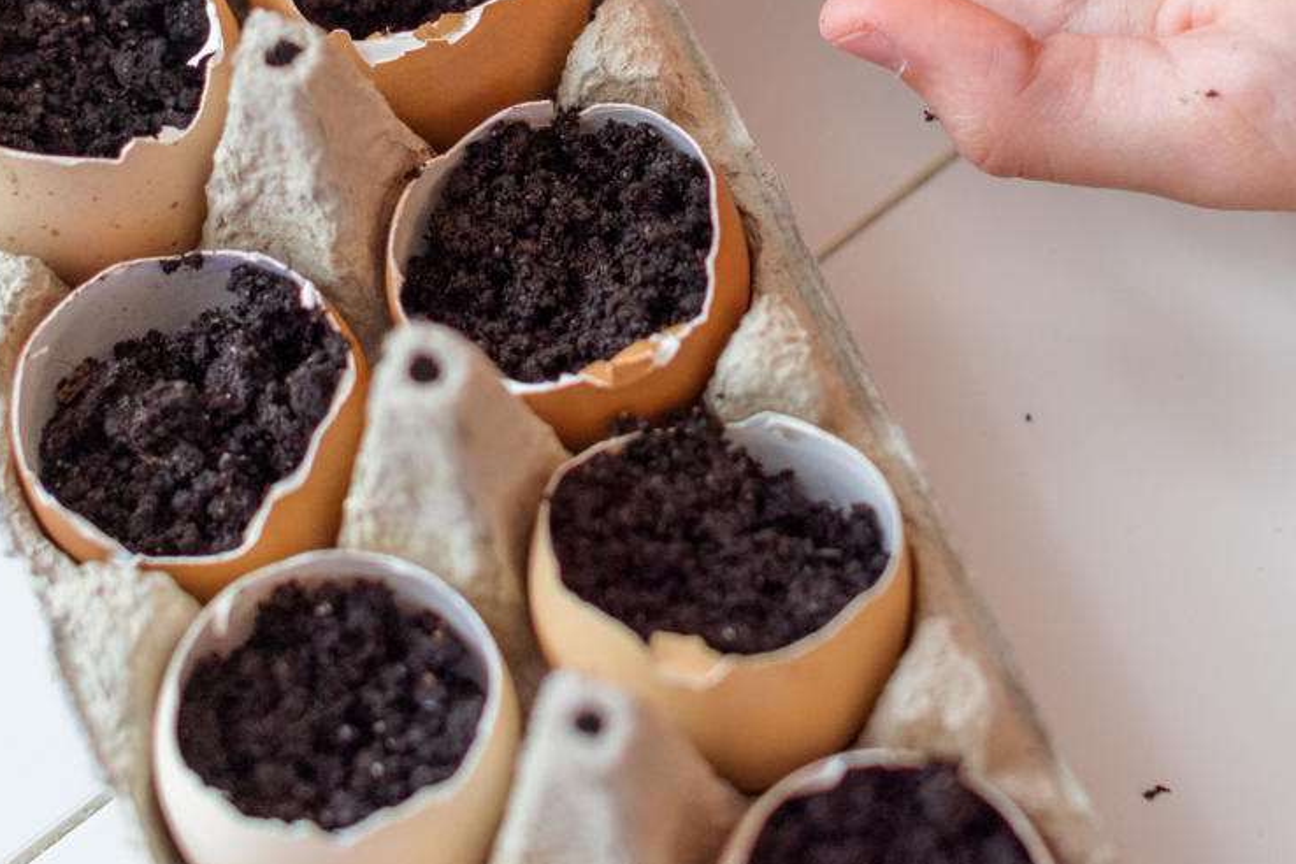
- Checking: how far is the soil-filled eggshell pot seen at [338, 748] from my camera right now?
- About 327 mm
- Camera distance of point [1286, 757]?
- About 370 mm
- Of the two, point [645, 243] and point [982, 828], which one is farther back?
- Point [645, 243]
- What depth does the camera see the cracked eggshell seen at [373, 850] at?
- About 314 mm
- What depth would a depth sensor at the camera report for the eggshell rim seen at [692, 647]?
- About 324 mm
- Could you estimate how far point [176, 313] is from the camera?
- About 376 mm
